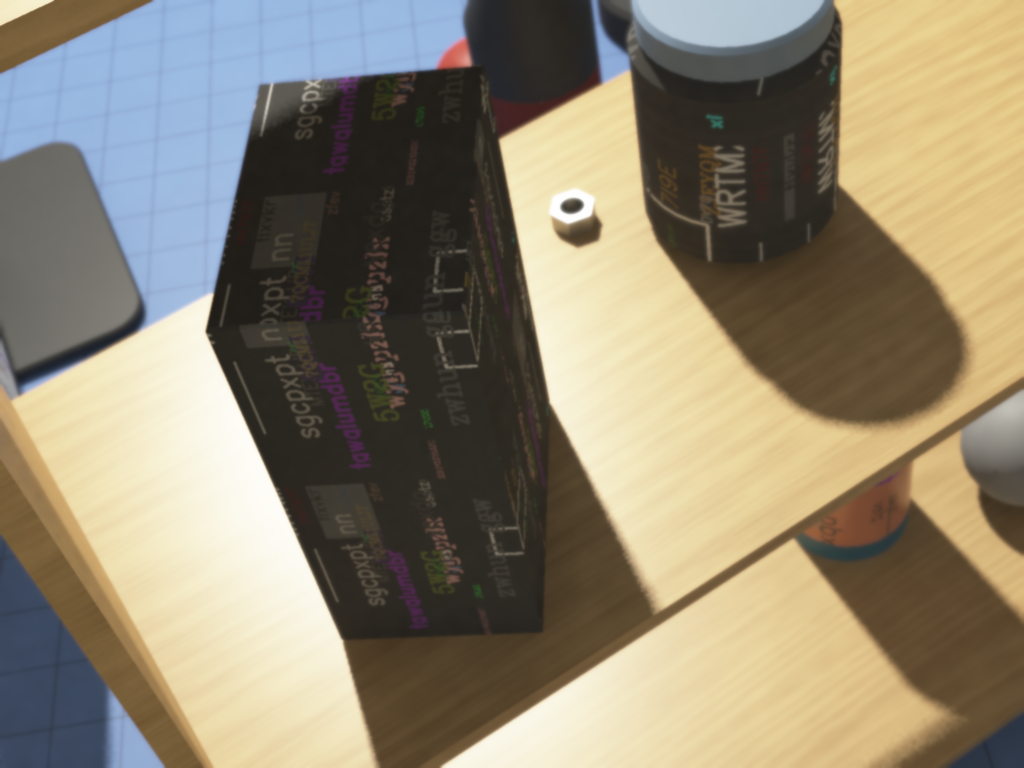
Compute the norm of the vector from the box at (x=390, y=351) to the nut at (x=569, y=206).
Answer: The straight-line distance between the box at (x=390, y=351) and the nut at (x=569, y=206) is 0.240 meters.
Estimate the true distance between the surface at (x=829, y=551) and the surface at (x=959, y=558).
Answer: The distance from the surface at (x=829, y=551) to the surface at (x=959, y=558) is 0.069 meters.
Estimate the distance between the camera and the box at (x=390, y=351).
Answer: The box at (x=390, y=351) sits 0.395 meters from the camera.
whats closer to the camera the nut at (x=569, y=206) or the surface at (x=879, y=596)
Answer: Of the nut at (x=569, y=206) and the surface at (x=879, y=596), the camera is closer to the nut at (x=569, y=206).
